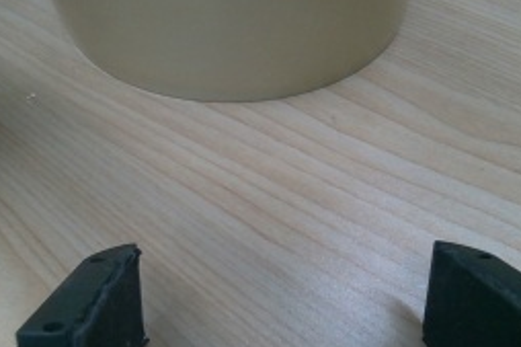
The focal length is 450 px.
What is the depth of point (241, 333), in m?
0.105
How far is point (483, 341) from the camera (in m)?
0.073
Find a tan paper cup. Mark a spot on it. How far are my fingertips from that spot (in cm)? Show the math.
Where the fingertips would meet: pixel (280, 274), depth ≈ 11.2 cm
Tan paper cup: pixel (222, 48), depth ≈ 12.6 cm
Ahead = object depth - fingertip depth = 12.6 - 11.2 = 1.4 cm
Right of the fingertips ≈ -1.5 cm
Down from the fingertips ≈ -6.3 cm
Distance = sqrt(ahead^2 + right^2 + down^2) = sqrt(1.4^2 + (-1.5)^2 + (-6.3)^2) = 6.6 cm
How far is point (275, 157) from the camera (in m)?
0.131
